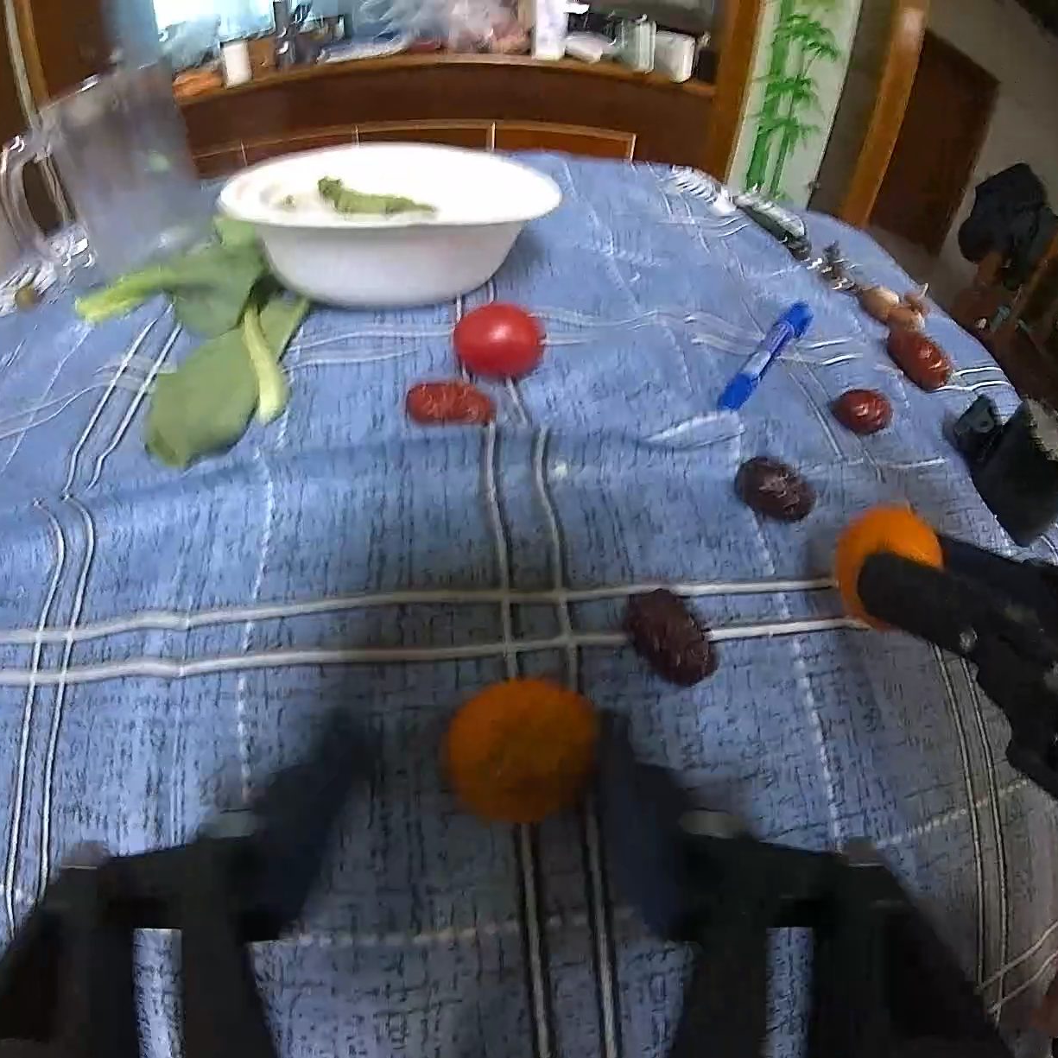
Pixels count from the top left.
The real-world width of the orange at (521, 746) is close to 3.1 cm.
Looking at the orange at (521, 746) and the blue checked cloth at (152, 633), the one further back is the blue checked cloth.
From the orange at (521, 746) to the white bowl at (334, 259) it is 18.3 cm.
